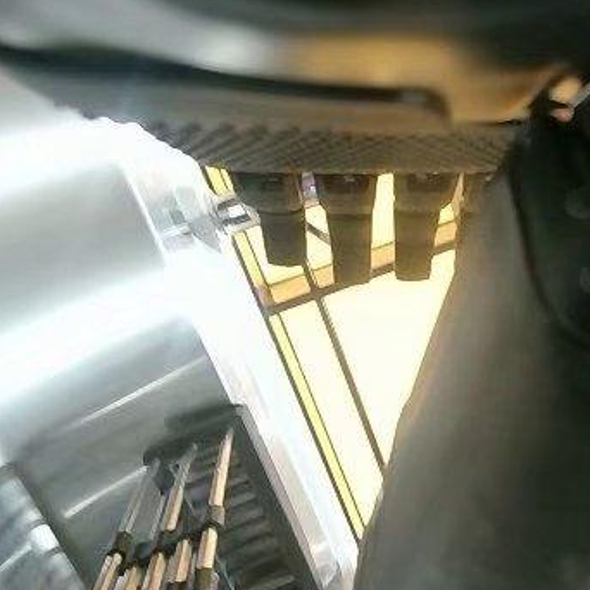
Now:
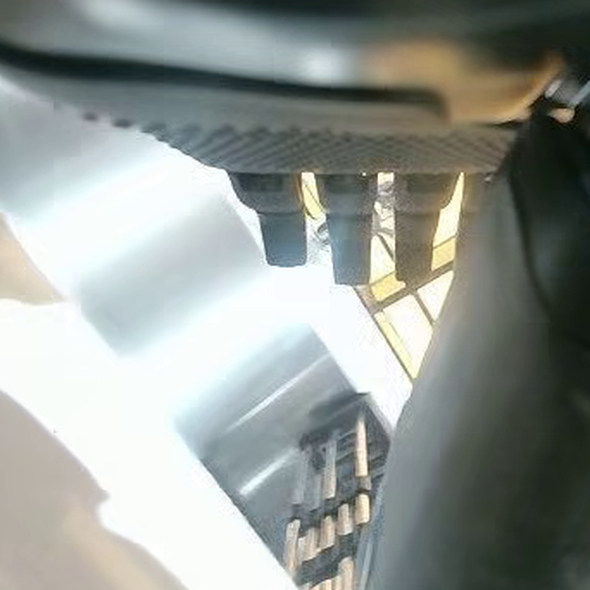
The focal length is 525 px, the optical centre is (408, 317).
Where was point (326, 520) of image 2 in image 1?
[157, 558]
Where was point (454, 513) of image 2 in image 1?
on the gripper
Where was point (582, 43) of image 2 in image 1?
on the gripper
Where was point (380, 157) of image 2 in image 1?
on the gripper
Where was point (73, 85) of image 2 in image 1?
on the gripper
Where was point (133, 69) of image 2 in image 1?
on the gripper
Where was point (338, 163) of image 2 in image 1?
on the gripper
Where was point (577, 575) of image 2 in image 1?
on the gripper
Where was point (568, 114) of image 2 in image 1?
on the gripper
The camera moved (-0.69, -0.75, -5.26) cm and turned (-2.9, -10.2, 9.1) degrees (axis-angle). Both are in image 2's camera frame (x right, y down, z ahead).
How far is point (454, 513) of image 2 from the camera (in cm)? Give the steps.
In image 1: it moves with the camera, so can't triangulate
Depth ≈ 6.7 cm
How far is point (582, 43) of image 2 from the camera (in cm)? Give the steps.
In image 1: it moves with the camera, so can't triangulate
Depth ≈ 4.9 cm
